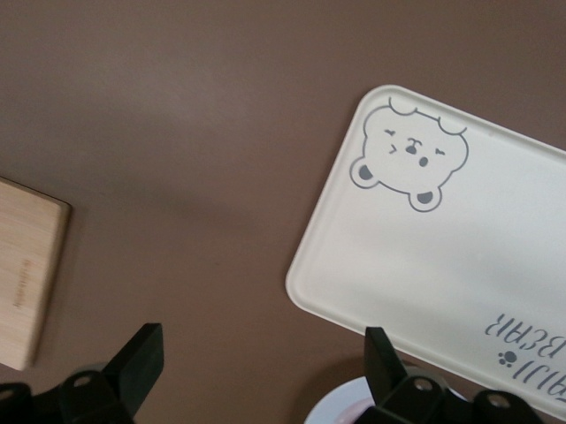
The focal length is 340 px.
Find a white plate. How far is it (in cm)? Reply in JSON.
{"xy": [433, 243], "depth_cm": 37.9}
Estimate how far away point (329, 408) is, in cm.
39.2
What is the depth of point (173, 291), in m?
0.428
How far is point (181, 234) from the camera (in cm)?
41.7
